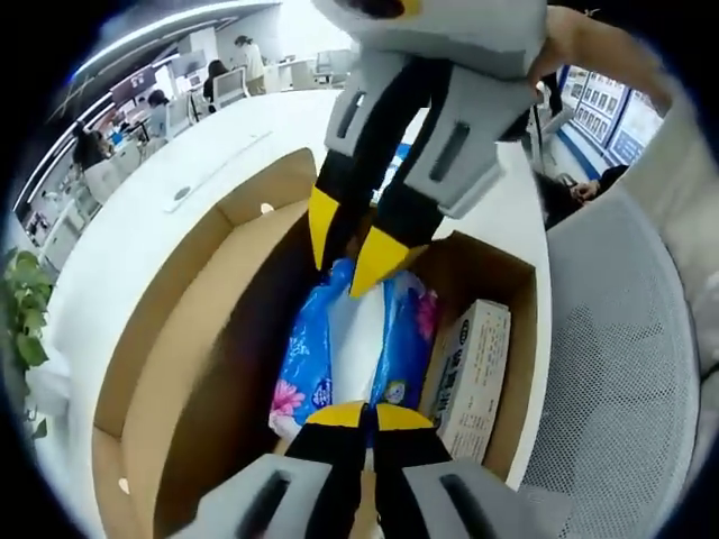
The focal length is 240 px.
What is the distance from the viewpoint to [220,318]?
0.344ft

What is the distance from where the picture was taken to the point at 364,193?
0.115 metres

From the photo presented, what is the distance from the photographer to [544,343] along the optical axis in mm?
193

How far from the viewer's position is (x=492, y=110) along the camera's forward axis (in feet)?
0.188

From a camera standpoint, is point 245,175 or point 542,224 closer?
point 542,224

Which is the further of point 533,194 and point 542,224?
point 533,194

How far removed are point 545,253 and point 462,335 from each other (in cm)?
22.3

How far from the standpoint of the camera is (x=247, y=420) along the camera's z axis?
13.1 cm

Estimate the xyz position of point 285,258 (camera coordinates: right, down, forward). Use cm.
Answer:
(-5.2, -2.1, 13.7)

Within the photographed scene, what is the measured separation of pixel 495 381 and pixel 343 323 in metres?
0.097

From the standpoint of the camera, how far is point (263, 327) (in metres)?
0.132

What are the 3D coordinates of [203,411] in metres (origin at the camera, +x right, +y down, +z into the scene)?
(-0.089, 0.063, 0.092)

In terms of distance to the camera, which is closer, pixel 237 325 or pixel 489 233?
pixel 237 325

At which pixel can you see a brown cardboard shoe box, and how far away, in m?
(169, 337), 0.147 m

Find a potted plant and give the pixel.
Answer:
(23, 337)

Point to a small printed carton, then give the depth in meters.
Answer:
(466, 376), 0.118 meters

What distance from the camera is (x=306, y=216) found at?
142mm

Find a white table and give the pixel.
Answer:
(135, 213)

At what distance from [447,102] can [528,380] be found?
13.2cm

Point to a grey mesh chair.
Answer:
(618, 371)

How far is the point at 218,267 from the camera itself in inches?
6.74

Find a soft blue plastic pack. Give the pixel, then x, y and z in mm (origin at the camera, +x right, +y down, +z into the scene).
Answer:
(348,348), at (-13, 32, 135)

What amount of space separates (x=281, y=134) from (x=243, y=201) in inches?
12.92
